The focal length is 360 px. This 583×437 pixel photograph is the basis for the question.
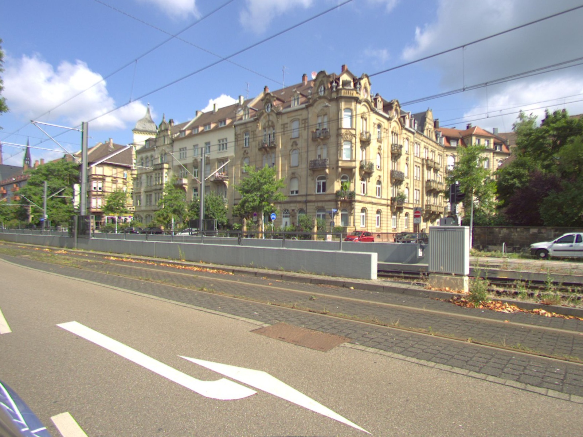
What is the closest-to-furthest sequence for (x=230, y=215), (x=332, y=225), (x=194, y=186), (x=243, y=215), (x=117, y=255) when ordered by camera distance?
(x=117, y=255)
(x=332, y=225)
(x=243, y=215)
(x=230, y=215)
(x=194, y=186)

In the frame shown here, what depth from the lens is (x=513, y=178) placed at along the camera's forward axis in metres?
30.9

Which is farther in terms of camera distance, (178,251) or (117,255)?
(117,255)

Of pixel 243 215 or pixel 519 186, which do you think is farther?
pixel 243 215

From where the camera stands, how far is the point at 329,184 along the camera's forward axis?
41.9 m

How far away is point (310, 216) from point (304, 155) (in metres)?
7.32

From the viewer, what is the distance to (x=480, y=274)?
657 centimetres

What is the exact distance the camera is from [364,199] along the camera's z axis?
1706 inches

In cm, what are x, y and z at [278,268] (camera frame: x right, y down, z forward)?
(-37, 142, 1065)

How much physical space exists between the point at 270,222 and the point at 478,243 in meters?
22.2

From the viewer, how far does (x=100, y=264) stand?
1348 centimetres

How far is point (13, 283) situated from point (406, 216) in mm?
51153

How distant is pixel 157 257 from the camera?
14940 mm

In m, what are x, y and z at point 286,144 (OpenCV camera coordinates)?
(-0.60, -9.20, 46.60)

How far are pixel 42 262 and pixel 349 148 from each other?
3281 centimetres

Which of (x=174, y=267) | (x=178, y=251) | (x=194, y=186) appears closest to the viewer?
(x=174, y=267)

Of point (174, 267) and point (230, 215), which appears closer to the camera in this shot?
point (174, 267)

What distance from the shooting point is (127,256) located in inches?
609

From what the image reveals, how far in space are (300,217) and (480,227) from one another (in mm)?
17149

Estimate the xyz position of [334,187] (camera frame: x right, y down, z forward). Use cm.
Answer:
(496, -342, 4151)

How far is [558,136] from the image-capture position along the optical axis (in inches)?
1177

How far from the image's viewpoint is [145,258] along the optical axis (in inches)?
587

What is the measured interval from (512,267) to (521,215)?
18.7 metres
